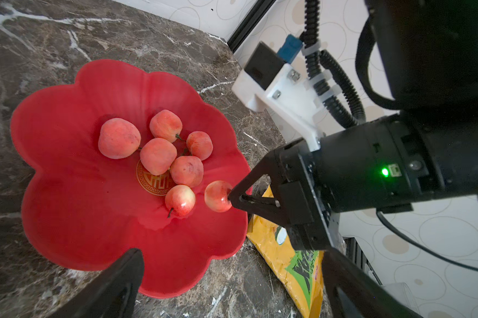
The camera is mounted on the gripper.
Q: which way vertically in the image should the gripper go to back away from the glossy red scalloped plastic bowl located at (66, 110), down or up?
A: down
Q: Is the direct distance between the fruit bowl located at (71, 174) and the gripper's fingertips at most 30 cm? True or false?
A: true
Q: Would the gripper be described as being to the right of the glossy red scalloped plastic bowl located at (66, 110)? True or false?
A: true
